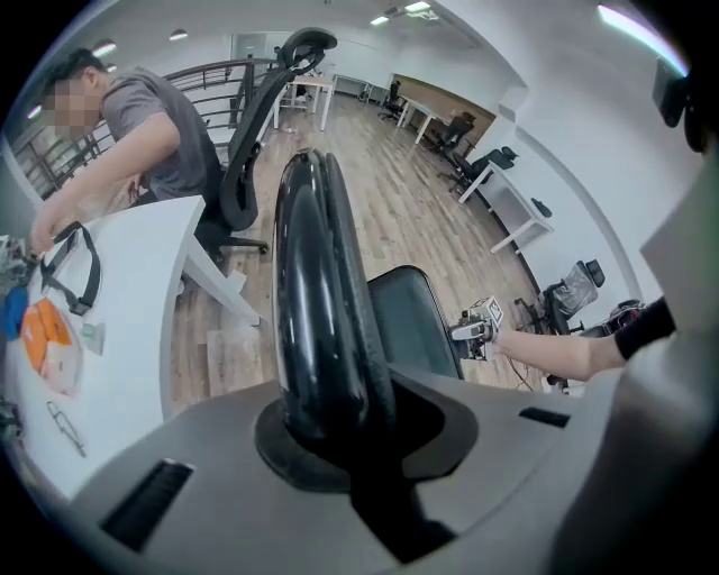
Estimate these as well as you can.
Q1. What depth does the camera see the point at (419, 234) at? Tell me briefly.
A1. It's 1.56 m away.

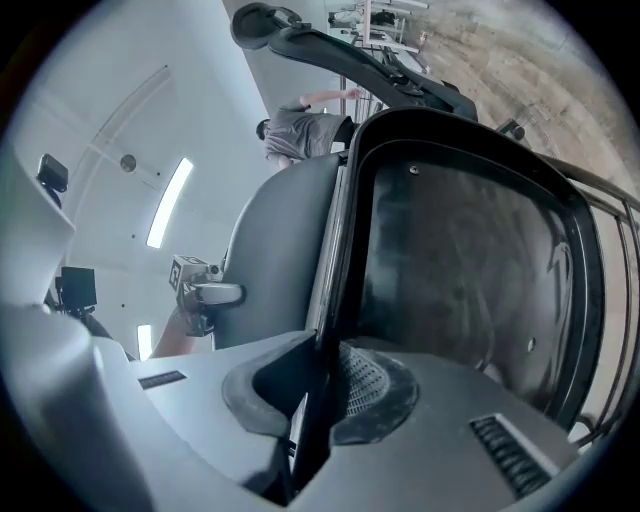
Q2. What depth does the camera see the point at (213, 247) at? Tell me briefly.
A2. It's 3.05 m away.

